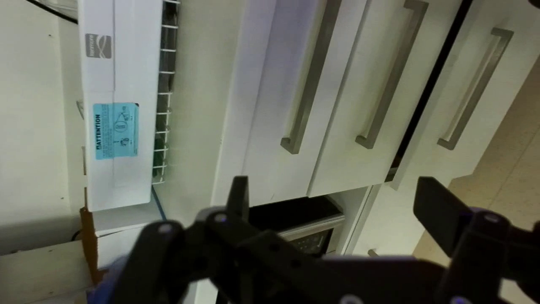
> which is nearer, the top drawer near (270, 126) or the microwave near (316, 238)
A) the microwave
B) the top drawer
B
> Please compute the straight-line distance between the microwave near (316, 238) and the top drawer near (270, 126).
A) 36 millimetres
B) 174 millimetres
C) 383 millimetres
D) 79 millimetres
C
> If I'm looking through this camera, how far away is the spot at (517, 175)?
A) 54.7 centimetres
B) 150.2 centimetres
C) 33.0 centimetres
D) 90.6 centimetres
D
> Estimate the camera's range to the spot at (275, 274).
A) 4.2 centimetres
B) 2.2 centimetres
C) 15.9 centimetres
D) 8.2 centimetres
D
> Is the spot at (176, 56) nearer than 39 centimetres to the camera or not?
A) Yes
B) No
B
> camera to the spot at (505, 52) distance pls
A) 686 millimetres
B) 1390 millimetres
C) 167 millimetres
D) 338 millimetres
A
